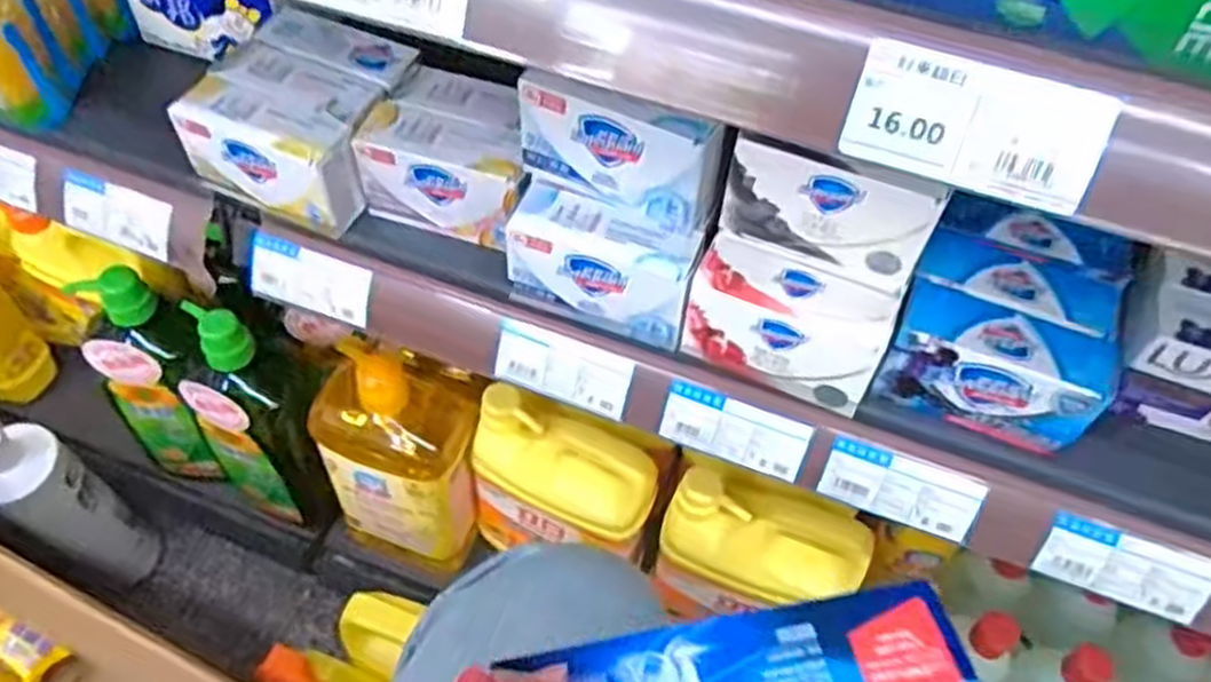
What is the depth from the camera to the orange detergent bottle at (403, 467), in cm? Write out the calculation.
Opposite edges: (344, 338), (456, 569)
Physical size across the line of sight ≈ 21.1 cm
Size in the image = √((456 − 344)² + (569 − 338)²) = 257 px
Focal length ≈ 890 px
Depth = focal length × physical size ÷ size in the image = 890 × 21.1 ÷ 257 = 73.1 cm
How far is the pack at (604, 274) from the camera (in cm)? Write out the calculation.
Opposite edges: (505, 233), (685, 292)
Physical size across the line of sight ≈ 10.2 cm
Size in the image = √((685 − 505)² + (292 − 233)²) = 189 px
Depth = focal length × physical size ÷ size in the image = 890 × 10.2 ÷ 189 = 48.0 cm
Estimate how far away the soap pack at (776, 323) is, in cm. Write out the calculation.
Opposite edges: (691, 281), (884, 355)
Physical size across the line of sight ≈ 10.7 cm
Size in the image = √((884 − 691)² + (355 − 281)²) = 207 px
Depth = focal length × physical size ÷ size in the image = 890 × 10.7 ÷ 207 = 46.0 cm
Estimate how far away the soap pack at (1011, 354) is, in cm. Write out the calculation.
Opposite edges: (895, 336), (1109, 406)
Physical size across the line of sight ≈ 11.3 cm
Size in the image = √((1109 − 895)² + (406 − 336)²) = 225 px
Depth = focal length × physical size ÷ size in the image = 890 × 11.3 ÷ 225 = 44.7 cm
